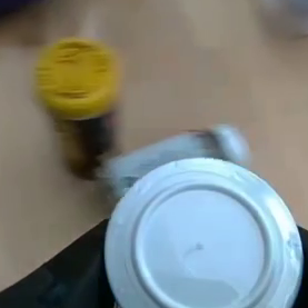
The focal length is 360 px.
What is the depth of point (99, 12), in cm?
37.2
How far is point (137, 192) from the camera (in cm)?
9.0
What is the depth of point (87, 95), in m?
0.20
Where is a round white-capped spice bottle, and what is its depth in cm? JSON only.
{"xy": [201, 251], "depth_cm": 8.3}
